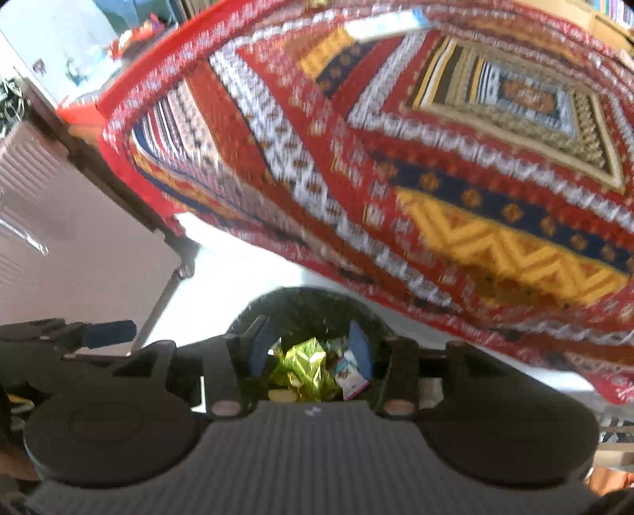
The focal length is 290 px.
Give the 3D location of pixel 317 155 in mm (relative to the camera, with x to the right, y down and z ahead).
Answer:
(3, -78, 230)

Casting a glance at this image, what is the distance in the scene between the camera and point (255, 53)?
0.33m

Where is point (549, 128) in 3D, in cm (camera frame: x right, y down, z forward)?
(22.5, -11.8, 19.7)

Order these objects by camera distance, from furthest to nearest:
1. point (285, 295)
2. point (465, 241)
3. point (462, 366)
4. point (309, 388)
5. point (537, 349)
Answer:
1. point (309, 388)
2. point (285, 295)
3. point (537, 349)
4. point (465, 241)
5. point (462, 366)

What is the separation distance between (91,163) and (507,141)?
84.6 cm

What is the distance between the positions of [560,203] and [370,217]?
0.16 metres

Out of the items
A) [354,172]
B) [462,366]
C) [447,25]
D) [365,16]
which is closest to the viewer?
[462,366]

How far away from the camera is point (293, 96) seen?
0.27 m

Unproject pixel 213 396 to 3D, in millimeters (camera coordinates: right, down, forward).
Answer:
(-23, 34, 60)

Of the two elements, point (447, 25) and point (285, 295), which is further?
point (285, 295)

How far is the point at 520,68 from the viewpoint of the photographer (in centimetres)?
24.1

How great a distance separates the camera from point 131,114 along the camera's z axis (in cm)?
31.5

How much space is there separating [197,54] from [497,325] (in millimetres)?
540

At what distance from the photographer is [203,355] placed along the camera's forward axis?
82mm

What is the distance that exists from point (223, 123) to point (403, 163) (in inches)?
7.25

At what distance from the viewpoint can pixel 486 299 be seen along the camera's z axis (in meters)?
0.22

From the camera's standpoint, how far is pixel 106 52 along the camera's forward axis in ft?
1.26

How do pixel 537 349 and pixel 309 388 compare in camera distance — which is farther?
pixel 309 388

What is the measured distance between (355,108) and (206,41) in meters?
0.33

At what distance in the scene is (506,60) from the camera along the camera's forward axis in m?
0.25

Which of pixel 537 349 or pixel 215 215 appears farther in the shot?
pixel 215 215

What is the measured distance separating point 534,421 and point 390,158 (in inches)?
7.98

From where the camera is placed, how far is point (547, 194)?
0.17 meters
